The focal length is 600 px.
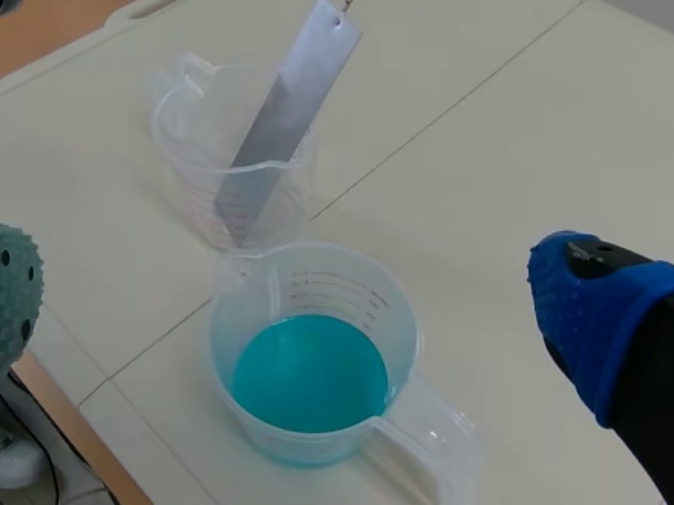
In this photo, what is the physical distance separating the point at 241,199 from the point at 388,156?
0.146 metres

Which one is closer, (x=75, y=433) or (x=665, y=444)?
(x=665, y=444)

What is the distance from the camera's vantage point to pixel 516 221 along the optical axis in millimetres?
407

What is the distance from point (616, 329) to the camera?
0.089 m

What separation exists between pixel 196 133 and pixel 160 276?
92 millimetres

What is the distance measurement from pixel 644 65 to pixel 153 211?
1.372 feet

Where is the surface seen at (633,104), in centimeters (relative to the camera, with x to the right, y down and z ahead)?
(23.8, -11.9, 47.4)

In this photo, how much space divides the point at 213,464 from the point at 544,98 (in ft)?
1.200

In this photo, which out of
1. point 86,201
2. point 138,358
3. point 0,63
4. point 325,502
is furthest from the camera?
point 0,63

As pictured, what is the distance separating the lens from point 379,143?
444 millimetres

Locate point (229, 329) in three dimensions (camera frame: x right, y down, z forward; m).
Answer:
(-0.053, 0.038, 0.297)

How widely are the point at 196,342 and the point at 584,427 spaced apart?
0.223 metres

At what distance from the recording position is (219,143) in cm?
39.3

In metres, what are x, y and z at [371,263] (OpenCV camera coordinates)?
(0.016, 0.005, 0.281)

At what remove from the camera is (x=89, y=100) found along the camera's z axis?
46.1 cm

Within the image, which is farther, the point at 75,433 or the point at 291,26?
the point at 291,26

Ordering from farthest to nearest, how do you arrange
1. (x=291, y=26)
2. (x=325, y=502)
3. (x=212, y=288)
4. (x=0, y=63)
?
1. (x=0, y=63)
2. (x=291, y=26)
3. (x=212, y=288)
4. (x=325, y=502)

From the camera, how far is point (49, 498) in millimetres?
1197

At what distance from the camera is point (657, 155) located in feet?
1.457

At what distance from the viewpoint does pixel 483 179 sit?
0.427 metres

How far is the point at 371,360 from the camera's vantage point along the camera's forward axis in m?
0.310

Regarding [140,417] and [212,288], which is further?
[212,288]

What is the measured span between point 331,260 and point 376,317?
3.6 cm
